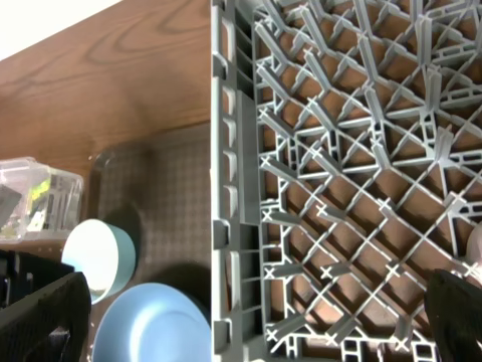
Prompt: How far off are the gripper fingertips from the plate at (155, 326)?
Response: 414 mm.

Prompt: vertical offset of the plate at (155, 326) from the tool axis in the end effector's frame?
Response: 297 mm down.

